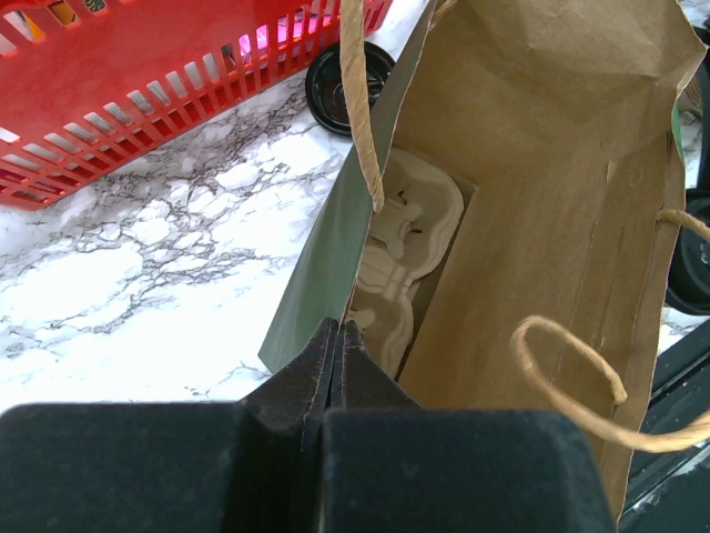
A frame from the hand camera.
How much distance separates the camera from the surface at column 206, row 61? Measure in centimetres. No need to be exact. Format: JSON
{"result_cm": 32}

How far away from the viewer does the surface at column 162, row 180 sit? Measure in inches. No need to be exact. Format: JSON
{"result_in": 16}

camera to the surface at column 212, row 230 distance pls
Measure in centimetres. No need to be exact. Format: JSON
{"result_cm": 41}

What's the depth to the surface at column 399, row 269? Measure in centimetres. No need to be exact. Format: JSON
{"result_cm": 39}

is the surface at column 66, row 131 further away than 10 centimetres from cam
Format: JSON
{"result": true}

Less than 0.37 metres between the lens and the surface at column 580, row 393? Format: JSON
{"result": true}

